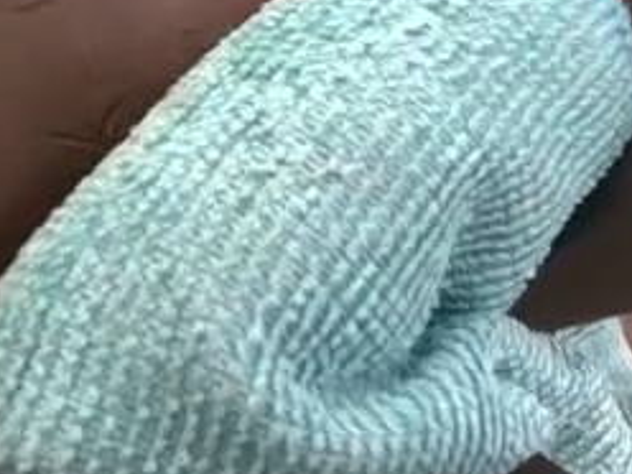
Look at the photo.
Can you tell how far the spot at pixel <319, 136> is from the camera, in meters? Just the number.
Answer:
0.090
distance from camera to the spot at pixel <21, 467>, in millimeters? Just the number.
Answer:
83
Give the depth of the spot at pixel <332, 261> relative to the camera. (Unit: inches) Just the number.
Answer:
3.4
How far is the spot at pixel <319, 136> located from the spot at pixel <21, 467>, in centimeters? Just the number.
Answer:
4.5
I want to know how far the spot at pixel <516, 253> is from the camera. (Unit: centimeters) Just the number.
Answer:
9.7
